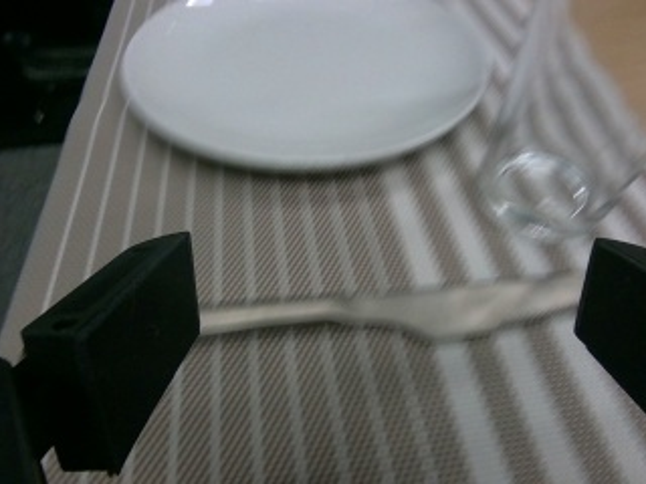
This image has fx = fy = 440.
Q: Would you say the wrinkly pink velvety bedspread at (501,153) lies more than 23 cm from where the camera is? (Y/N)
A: no wrinkly pink velvety bedspread in view
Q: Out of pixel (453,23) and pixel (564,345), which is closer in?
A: pixel (564,345)
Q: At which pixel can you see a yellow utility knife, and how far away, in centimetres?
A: no yellow utility knife in view
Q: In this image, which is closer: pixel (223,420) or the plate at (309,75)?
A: pixel (223,420)
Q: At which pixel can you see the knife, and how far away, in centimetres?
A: (424,311), 16.2 cm
